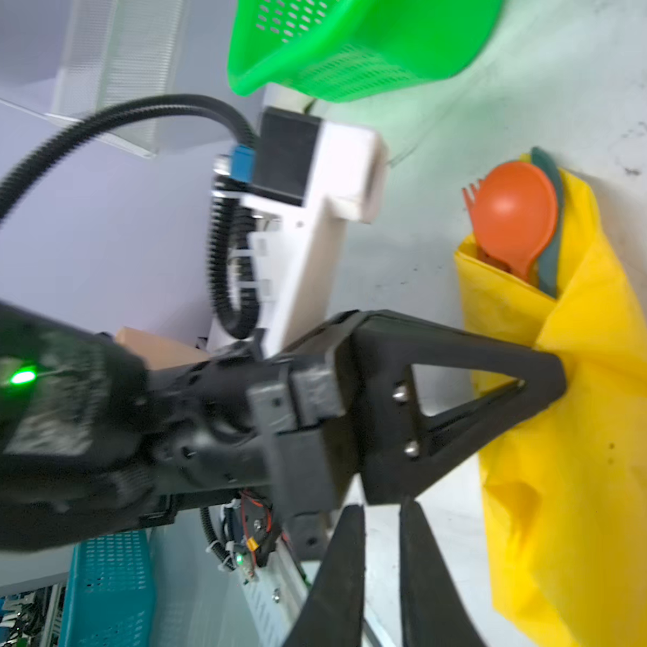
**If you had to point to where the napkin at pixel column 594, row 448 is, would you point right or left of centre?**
right

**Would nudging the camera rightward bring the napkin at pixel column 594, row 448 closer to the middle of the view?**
yes

